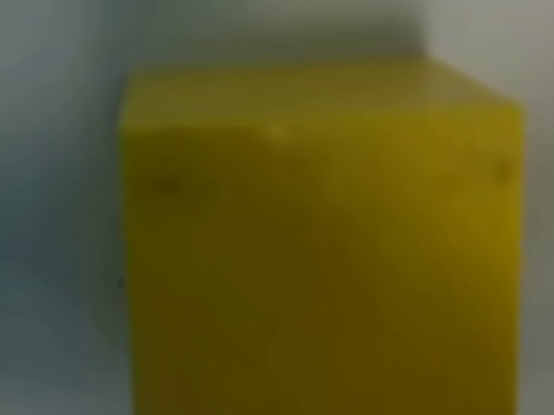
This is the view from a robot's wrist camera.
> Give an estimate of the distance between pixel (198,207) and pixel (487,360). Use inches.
It comes to 1.4 inches.
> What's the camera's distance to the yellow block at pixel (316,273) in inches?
Estimated at 4.4 inches.
